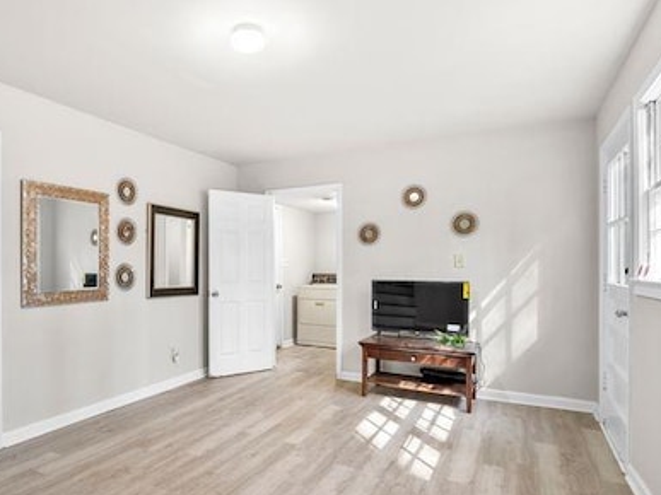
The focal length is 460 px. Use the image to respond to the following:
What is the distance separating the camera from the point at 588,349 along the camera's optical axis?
4.15 meters

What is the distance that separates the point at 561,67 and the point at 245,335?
368 cm

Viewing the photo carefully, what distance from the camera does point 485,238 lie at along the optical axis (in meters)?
4.43

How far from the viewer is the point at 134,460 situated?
2.70 m

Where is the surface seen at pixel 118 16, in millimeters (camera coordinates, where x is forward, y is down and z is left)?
(2134, -1136, 1045)

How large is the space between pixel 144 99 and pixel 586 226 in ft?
12.1

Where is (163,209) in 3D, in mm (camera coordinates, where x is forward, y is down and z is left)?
(4257, -371, 1635)

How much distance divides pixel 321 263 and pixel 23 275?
17.6 ft

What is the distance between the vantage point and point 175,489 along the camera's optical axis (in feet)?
7.84

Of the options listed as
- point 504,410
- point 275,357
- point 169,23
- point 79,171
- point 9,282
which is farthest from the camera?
point 275,357

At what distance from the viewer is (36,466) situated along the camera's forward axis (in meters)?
2.53

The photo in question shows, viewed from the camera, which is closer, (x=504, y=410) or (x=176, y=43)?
(x=176, y=43)

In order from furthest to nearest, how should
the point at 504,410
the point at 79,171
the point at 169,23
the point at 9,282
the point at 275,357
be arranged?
the point at 275,357 → the point at 504,410 → the point at 79,171 → the point at 9,282 → the point at 169,23

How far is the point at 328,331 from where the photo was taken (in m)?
6.79

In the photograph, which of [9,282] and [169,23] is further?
[9,282]

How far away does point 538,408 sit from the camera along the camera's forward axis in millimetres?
4192

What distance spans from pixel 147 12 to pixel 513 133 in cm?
334

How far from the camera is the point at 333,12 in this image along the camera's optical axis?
2.26 meters

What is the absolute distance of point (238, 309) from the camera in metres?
4.97

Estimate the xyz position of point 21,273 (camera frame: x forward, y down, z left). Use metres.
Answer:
(2.89, 0.18, 2.14)

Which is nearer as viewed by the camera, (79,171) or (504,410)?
(79,171)

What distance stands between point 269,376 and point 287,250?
252 centimetres

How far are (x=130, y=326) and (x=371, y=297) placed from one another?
7.71 feet
